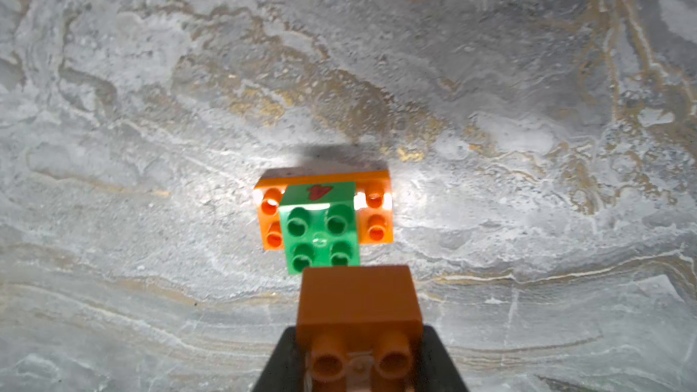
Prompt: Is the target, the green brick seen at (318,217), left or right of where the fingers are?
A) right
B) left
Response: B

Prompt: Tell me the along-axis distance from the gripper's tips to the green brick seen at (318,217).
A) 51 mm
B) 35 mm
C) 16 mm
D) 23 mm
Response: A

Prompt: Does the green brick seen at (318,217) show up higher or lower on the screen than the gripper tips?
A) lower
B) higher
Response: B

